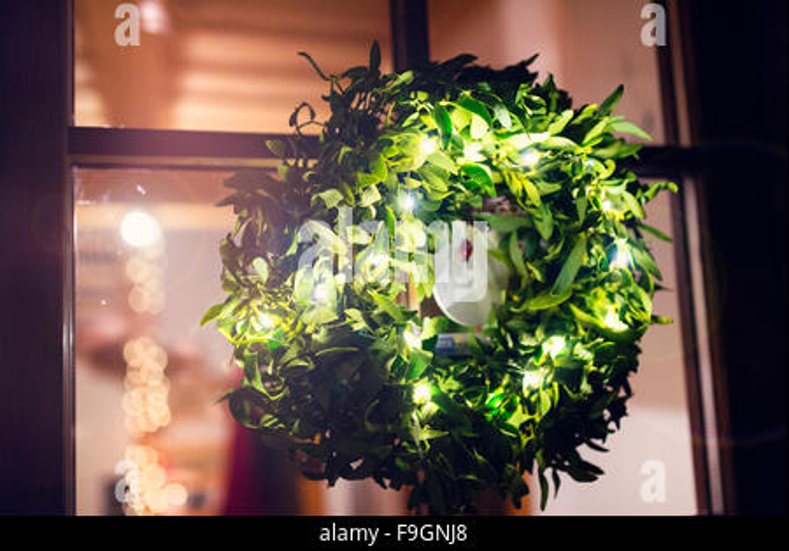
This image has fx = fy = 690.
Prompt: How far do you reckon the green leaf at (570, 267) is from the green wreath at (388, 350)? Use a full sentence.
Response: The Euclidean distance from the green leaf at (570, 267) to the green wreath at (388, 350) measures 6.0 inches.

Prompt: Is the green wreath further away from the camera than the surface at (78, 58)? Write 1 for yes and 0 for no.
Response: 0

Prompt: I need to know: is the surface at (414, 127) nearer the camera than the surface at (135, 6) is? Write 1 for yes and 0 for no.
Response: 1

Prompt: Compute the depth of the green leaf at (570, 267) in camera coordinates. Use a full sentence.
Response: The distance from the camera to the green leaf at (570, 267) is 20.7 inches.

Prompt: Looking at this photo, what's the depth of the surface at (41, 322)? Use a full sentence.
Response: In this image, the depth of the surface at (41, 322) is roughly 27.4 inches.

Prompt: Not the pixel distance, the real one: how far is the surface at (78, 58) from the surface at (135, 6)? Use a full sentence.
Response: The surface at (78, 58) and the surface at (135, 6) sit about 3.5 inches from each other.

